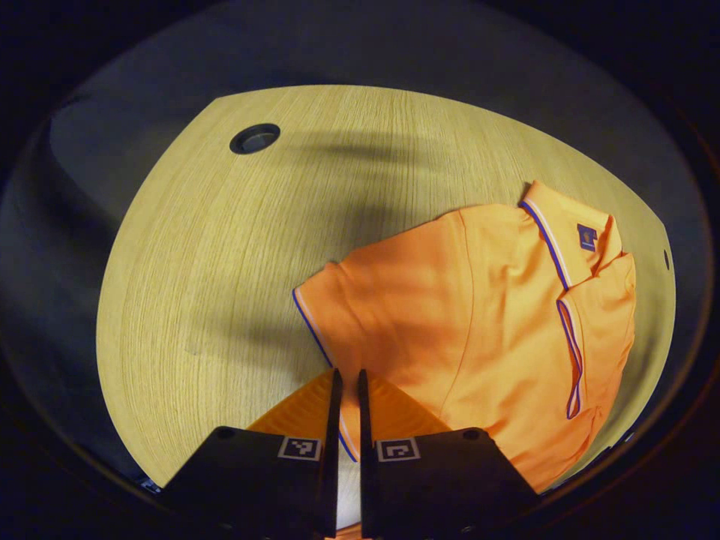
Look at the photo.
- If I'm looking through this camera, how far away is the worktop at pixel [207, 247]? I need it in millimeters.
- Approximately 174 mm.
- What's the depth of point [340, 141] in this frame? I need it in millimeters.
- Maybe 210 mm.
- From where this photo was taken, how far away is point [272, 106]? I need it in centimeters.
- The depth is 23.3 cm.
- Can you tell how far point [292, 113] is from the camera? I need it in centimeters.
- It's roughly 22.6 cm from the lens.
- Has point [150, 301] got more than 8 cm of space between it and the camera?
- Yes.
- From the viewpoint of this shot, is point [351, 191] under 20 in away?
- Yes.
